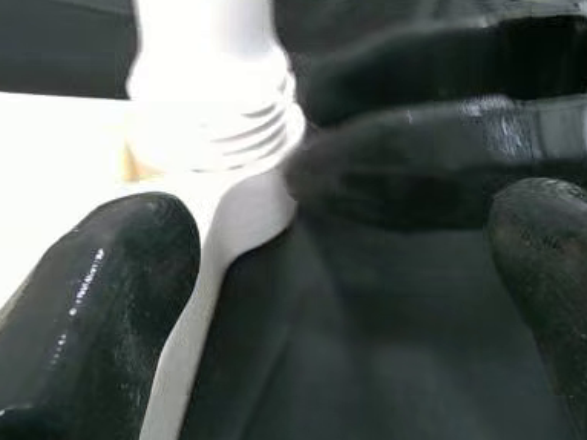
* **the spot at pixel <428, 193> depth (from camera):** 128mm
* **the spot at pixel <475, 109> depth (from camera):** 123mm
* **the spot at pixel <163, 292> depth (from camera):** 87mm
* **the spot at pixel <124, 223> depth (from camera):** 85mm
